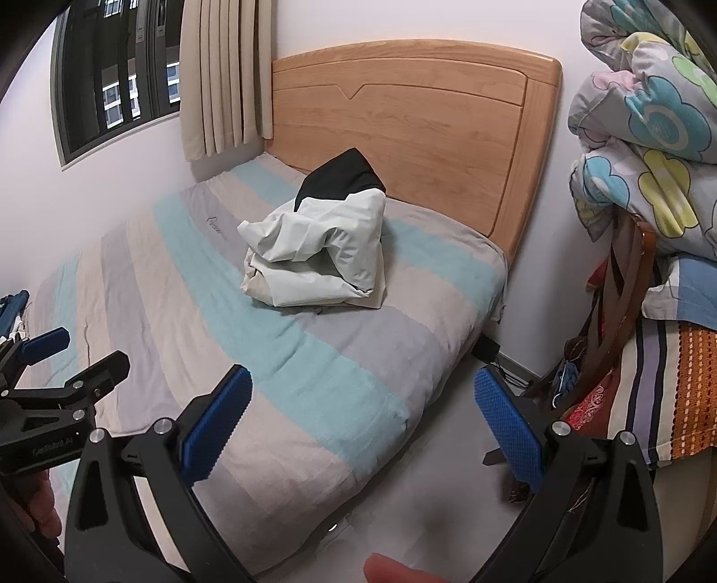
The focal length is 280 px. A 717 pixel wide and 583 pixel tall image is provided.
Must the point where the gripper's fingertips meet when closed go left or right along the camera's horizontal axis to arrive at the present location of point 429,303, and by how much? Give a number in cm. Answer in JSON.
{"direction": "right", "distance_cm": 13.7}

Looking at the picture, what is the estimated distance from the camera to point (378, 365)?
1.533 feet

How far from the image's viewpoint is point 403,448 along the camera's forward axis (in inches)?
32.95

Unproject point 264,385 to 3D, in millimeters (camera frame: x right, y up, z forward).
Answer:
(-172, -159, 436)

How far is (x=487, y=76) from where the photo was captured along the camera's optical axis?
0.49 m

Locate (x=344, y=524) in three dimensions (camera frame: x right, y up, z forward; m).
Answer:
(-0.061, -0.723, 0.637)

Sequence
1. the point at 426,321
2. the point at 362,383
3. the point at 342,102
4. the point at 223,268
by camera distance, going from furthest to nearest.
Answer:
the point at 342,102
the point at 223,268
the point at 426,321
the point at 362,383

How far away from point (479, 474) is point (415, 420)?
22.40 inches

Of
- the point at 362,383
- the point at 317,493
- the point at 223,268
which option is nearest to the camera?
the point at 317,493

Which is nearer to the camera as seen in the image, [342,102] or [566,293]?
[566,293]

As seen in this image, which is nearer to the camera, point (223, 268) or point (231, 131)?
point (223, 268)

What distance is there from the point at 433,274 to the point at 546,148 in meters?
0.48

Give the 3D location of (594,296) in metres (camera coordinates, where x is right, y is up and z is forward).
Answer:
(0.668, -0.006, 0.590)

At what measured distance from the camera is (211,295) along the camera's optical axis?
1.997 ft

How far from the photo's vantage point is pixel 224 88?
0.88m

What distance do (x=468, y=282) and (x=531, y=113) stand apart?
0.47 metres

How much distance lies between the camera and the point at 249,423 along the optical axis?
0.38 meters

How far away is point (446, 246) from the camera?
0.71 metres

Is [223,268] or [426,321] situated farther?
[223,268]

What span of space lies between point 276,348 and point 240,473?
0.793 feet

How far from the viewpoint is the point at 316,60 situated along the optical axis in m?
0.80

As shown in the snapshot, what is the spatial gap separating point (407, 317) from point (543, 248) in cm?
52.0

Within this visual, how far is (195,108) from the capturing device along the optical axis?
2.753 ft

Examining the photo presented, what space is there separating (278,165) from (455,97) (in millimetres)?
931

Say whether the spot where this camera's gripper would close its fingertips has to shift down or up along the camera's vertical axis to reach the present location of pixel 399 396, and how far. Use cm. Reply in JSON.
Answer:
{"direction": "down", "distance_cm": 13.9}

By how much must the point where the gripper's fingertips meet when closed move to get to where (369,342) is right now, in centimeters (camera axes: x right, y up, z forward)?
(0.8, -5.3, 37.0)

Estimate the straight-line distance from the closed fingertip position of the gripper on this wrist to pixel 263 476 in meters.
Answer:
0.34
